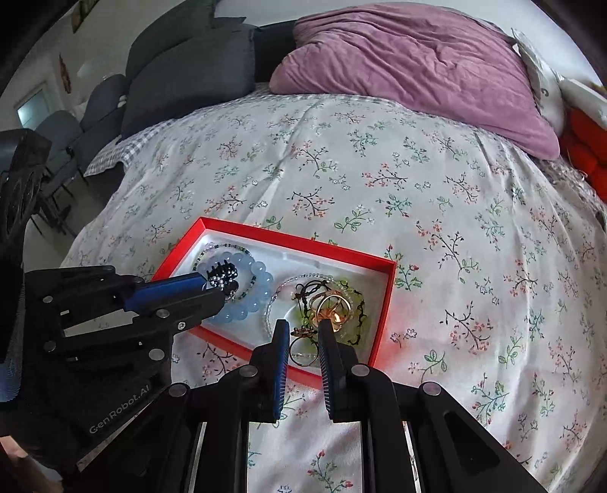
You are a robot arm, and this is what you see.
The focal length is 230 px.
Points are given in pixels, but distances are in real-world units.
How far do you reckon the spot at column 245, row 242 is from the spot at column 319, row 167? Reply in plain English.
Close to 16.9 cm.

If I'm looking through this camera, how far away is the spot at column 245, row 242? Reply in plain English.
19.9 cm.

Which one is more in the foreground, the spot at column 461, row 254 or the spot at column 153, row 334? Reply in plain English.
The spot at column 153, row 334, I think.

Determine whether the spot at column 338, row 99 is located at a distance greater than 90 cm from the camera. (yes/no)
No.

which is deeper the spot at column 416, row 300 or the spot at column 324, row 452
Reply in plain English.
Farther: the spot at column 416, row 300

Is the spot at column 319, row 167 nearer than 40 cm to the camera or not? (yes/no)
Yes.

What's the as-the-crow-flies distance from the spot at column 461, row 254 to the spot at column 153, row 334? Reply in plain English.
The distance is about 27.0 cm.

